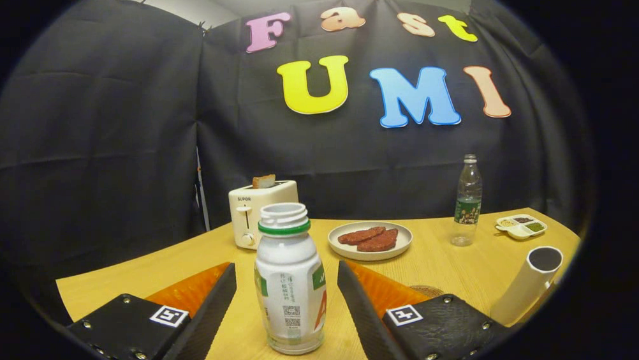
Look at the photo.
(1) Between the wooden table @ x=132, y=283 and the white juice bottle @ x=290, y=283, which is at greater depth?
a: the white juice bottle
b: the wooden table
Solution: b
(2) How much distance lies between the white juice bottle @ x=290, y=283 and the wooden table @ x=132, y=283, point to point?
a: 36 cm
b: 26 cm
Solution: a
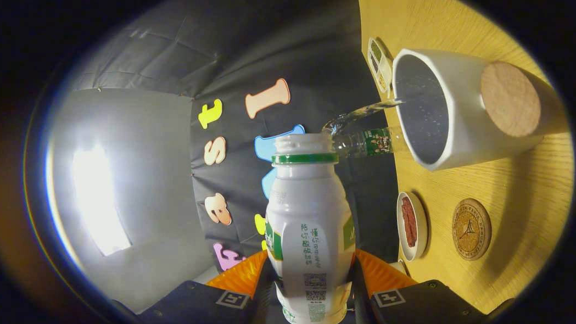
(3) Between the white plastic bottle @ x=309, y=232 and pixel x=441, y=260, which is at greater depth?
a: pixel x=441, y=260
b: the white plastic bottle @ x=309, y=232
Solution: a
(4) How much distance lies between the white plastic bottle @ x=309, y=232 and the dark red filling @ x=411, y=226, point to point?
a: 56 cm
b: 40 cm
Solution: b
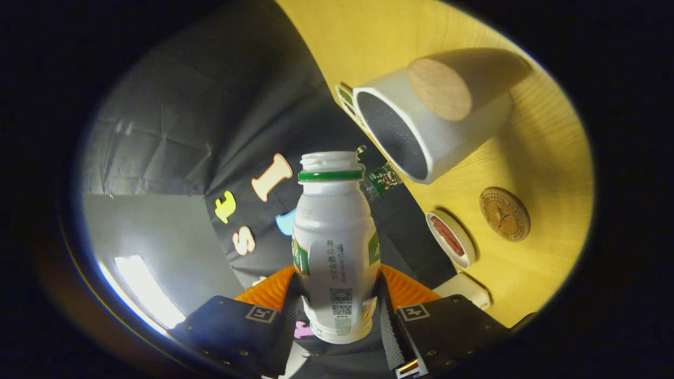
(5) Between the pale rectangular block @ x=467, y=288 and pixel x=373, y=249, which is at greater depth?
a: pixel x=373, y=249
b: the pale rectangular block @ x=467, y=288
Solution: b
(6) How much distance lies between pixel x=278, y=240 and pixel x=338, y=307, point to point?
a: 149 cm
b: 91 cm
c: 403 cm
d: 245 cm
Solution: b
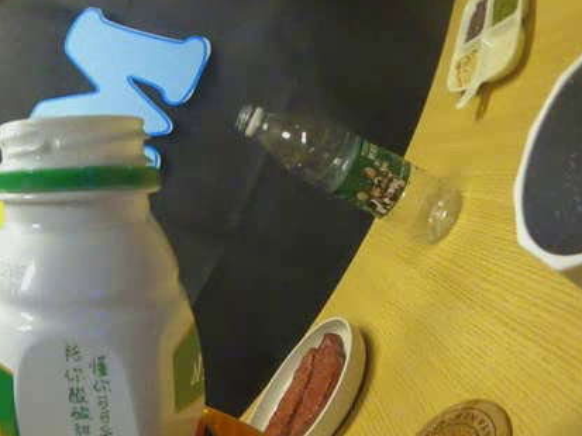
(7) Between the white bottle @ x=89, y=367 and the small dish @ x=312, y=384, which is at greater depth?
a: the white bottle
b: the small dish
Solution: b
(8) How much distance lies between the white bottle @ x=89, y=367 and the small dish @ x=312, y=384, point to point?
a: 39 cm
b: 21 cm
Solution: a
